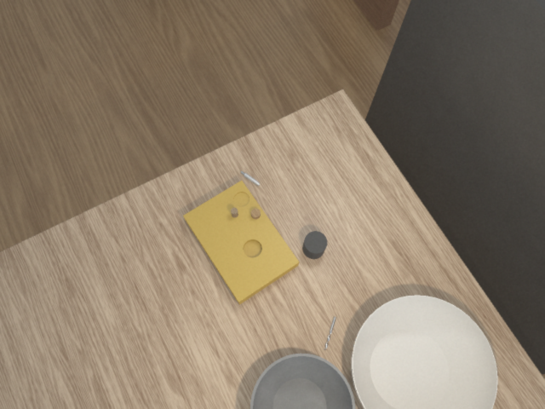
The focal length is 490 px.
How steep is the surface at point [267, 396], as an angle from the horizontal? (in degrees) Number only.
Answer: 53
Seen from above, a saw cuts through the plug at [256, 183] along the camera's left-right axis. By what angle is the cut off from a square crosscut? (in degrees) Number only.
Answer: 56
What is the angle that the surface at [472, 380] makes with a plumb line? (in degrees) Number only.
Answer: 35
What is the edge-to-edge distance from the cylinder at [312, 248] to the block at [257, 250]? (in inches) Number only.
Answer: 1
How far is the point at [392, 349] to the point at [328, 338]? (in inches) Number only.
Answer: 5
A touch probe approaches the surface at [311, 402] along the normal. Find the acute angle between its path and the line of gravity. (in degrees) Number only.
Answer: 0
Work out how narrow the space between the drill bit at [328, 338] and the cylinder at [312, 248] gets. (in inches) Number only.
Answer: 5
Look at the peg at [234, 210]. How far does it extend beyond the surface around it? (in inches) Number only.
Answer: 1
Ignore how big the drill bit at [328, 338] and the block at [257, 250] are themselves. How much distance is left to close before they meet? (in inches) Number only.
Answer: 5
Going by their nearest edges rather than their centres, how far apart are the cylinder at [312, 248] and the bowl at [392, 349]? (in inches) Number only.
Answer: 6
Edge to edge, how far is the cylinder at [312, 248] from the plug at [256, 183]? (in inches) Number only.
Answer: 6
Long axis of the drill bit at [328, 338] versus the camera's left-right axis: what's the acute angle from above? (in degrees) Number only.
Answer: 70
